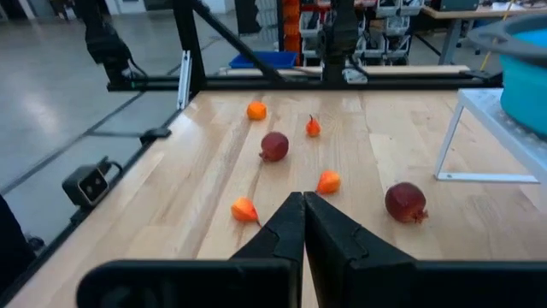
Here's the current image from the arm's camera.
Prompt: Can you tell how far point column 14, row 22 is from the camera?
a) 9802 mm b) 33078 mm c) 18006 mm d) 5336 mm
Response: d) 5336 mm

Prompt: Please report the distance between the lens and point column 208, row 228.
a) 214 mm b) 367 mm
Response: b) 367 mm

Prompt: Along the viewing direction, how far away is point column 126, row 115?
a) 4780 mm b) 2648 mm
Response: b) 2648 mm

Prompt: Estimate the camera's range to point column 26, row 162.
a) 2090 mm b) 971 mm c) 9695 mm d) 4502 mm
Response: a) 2090 mm

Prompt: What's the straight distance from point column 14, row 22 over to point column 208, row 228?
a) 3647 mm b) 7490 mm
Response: b) 7490 mm

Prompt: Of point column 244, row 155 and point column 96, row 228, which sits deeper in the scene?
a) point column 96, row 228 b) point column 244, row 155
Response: b) point column 244, row 155

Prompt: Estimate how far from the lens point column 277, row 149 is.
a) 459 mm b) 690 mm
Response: a) 459 mm

